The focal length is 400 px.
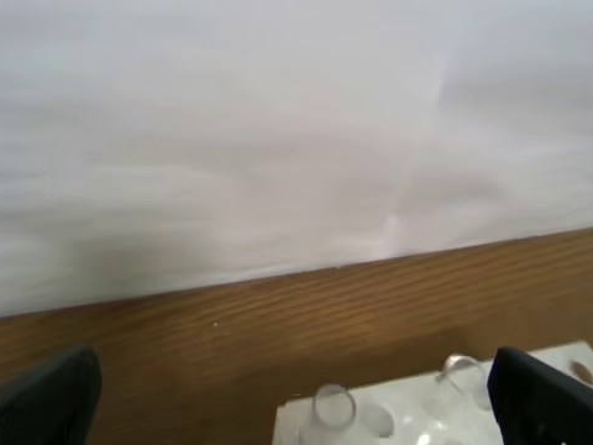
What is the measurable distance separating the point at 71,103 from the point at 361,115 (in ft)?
0.551

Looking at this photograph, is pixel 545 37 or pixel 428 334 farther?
pixel 428 334

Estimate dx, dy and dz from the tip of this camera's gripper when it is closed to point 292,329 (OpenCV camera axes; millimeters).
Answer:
(-2, 48, 219)

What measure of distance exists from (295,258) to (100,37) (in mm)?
216

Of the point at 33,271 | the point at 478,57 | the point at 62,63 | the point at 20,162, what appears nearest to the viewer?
the point at 62,63

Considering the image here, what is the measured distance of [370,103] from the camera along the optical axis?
0.833 feet

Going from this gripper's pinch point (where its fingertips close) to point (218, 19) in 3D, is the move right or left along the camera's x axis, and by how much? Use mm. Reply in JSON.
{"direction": "left", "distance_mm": 38}

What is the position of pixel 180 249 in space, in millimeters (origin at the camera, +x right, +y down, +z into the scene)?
(-87, 20, 301)

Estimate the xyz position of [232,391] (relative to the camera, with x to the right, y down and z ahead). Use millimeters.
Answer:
(-44, 118, 278)

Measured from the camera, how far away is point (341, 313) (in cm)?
32.9

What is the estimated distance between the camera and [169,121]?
227 mm

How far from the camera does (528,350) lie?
32.2 centimetres

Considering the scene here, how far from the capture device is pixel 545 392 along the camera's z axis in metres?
0.074

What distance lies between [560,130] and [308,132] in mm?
214

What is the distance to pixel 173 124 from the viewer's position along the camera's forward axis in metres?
0.229

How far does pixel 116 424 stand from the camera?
256 millimetres

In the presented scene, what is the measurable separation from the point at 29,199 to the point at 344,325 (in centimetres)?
23.7

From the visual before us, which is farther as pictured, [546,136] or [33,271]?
[546,136]

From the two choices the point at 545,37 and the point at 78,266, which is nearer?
the point at 545,37

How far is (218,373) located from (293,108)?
0.625 ft

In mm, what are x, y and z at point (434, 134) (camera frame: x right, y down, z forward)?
(98, -63, 287)

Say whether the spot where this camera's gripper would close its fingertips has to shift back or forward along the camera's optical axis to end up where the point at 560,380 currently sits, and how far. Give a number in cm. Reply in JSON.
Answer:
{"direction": "back", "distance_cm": 2.1}

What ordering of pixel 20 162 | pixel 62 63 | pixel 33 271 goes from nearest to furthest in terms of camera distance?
1. pixel 62 63
2. pixel 20 162
3. pixel 33 271

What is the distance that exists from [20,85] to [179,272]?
0.560ft

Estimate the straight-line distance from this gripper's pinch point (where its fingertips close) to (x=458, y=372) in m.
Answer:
0.142

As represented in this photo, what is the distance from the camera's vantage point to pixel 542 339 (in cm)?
33.0

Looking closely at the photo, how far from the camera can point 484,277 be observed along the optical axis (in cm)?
37.2
